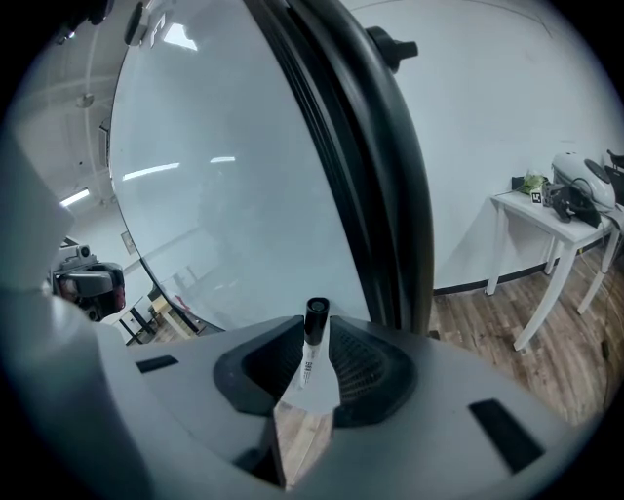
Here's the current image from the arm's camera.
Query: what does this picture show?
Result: a gripper's view of a marker held in front of a whiteboard, with a white table off to the right.
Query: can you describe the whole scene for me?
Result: a fisheye view from a gripper shows a marker with a black cap held between dark, ridged pads. a glossy whiteboard with a thick dark edge takes up much of the view, reflecting the ceiling lights. to the right there's a white wall, a white table with several items on it and a wood-look floor.
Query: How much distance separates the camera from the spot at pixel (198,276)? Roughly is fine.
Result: 8 inches.
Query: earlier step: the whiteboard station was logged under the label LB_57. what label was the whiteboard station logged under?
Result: it was logged under LB_57.
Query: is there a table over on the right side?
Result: yes, there's a white table with some things on it.
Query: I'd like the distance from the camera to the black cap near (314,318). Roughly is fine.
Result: 4 inches.
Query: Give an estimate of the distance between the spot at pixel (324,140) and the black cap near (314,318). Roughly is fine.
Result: 4 inches.
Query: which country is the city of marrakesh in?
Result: marrakesh is in morocco.
